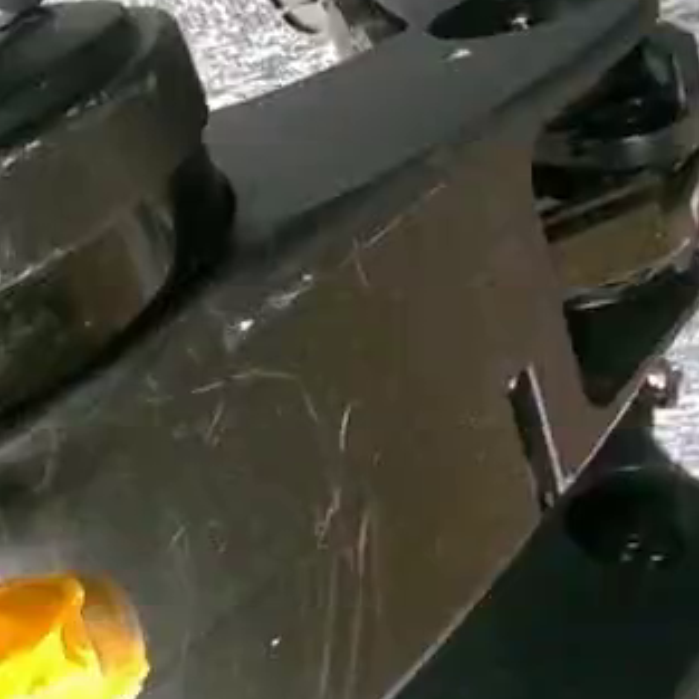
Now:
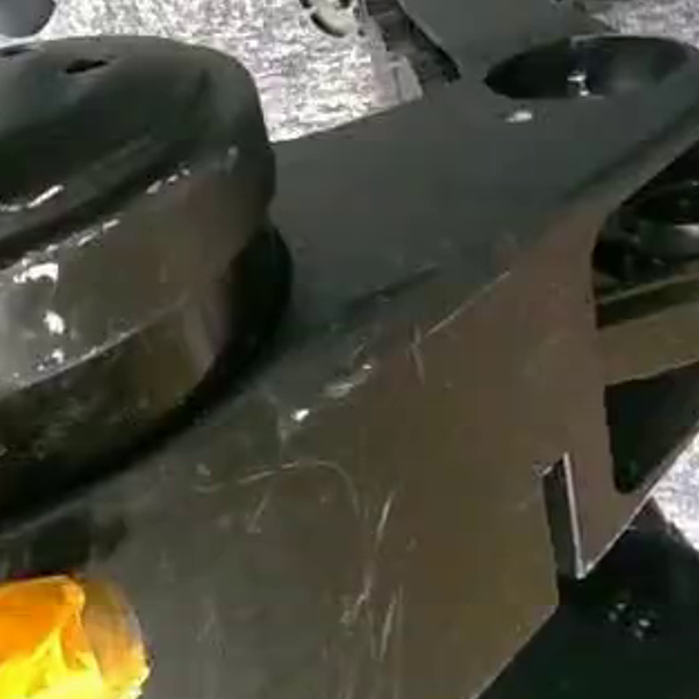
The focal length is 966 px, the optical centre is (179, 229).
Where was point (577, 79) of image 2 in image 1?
[519, 21]
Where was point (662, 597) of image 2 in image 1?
[672, 533]
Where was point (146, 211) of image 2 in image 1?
[66, 131]
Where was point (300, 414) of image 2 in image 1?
[244, 325]
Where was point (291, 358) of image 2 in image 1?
[231, 273]
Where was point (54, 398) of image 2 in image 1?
out of view
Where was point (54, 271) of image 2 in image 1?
out of view
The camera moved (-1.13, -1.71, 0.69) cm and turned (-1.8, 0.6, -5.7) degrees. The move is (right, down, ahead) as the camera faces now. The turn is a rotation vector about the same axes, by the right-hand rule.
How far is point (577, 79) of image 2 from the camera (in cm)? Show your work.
Same point in image 1: (519, 21)
Lens distortion: small
Without the rotation = (519, 21) rotated by (1.8, -0.6, 5.7) degrees = (530, 24)
Parallax in y = 24 - 79 = -55 px
Pixels from centre = 24 - 229 = -205 px
Depth = (focal length * move down - pixels from centre * move ahead) / parallax = (966 * (-1.71) - (-205) * 0.69) / (-55) = (-1651.86 - (-141.45)) / (-55) = -1510.41 / (-55) = 27.5 cm
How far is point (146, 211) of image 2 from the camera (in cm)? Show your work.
Same point in image 1: (66, 131)
Lens distortion: small
Without the rotation = (66, 131) rotated by (1.8, -0.6, 5.7) degrees = (67, 89)
Parallax in y = 89 - 211 = -122 px
Pixels from centre = 89 - 229 = -140 px
Depth = (focal length * move down - pixels from centre * move ahead) / parallax = (966 * (-1.71) - (-140) * 0.69) / (-122) = (-1651.86 - (-96.6)) / (-122) = -1555.26 / (-122) = 12.7 cm
